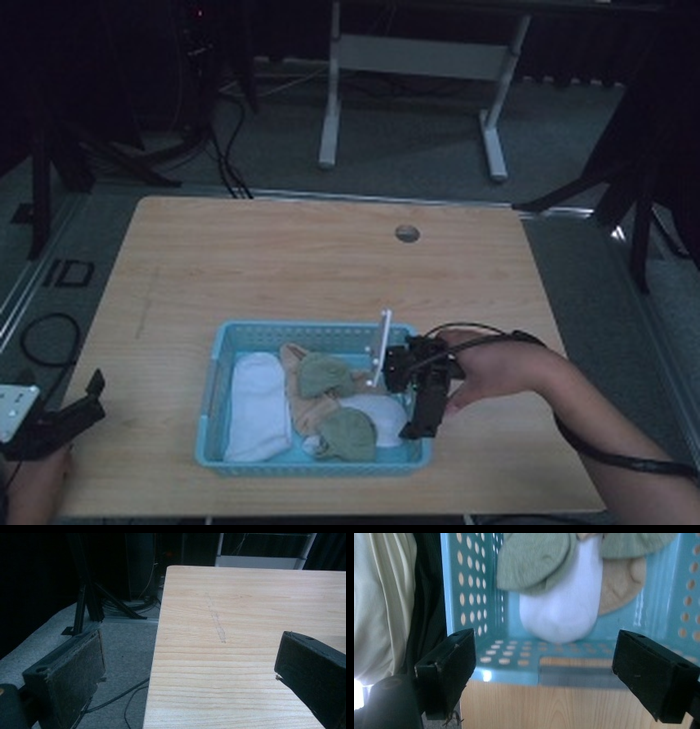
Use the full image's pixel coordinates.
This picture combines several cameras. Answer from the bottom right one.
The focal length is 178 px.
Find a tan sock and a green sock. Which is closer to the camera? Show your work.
Tan sock: at (621, 580), depth ≈ 17.6 cm
Green sock: at (533, 561), depth ≈ 15.5 cm
Comparison: 15.5 < 17.6
Closer: green sock
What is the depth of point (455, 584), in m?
0.126
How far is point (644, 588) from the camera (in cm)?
18.2
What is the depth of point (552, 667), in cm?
13.3
